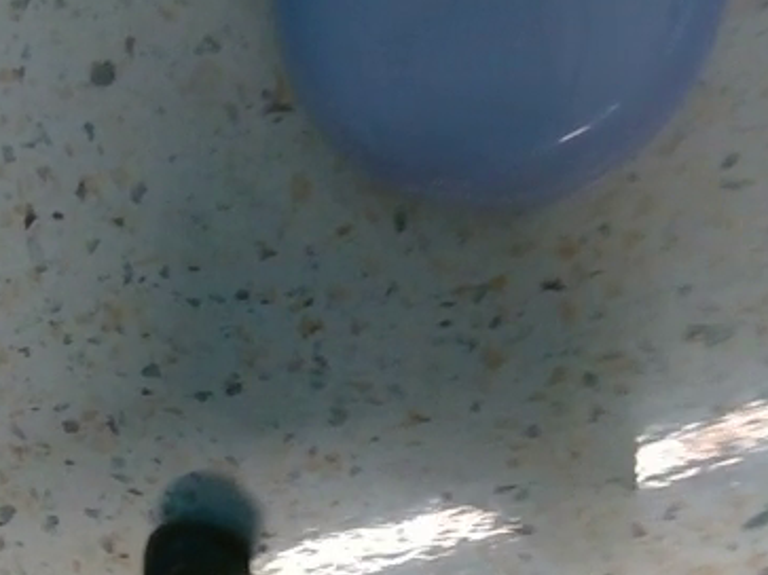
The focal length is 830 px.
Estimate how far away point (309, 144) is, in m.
0.110
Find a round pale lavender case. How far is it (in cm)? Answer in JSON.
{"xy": [491, 39], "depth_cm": 8.5}
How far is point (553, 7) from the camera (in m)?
0.083
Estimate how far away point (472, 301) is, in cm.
11.3
